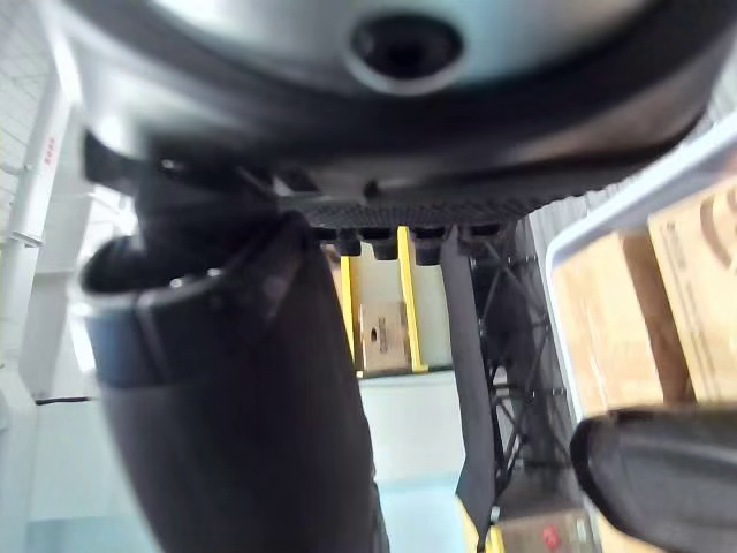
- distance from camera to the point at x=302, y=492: 6.4 centimeters
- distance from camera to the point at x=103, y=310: 4.9 centimeters
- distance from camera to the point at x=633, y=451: 27.0 centimeters
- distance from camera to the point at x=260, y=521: 6.0 centimeters
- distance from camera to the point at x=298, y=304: 6.3 centimeters
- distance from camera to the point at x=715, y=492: 21.8 centimeters
